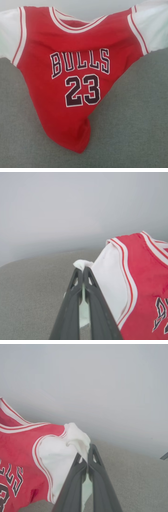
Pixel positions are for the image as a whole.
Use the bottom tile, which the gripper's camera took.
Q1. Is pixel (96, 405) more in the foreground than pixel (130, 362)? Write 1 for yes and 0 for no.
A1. 0

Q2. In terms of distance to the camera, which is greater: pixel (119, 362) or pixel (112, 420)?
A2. Probably pixel (112, 420).

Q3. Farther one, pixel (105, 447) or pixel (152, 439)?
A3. My answer is pixel (152, 439).

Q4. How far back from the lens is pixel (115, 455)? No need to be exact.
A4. Pixel (115, 455) sits about 43 cm away.

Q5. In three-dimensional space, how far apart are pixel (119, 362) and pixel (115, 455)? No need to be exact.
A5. ~31 cm

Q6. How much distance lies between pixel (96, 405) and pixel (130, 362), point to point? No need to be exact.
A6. roughly 21 cm

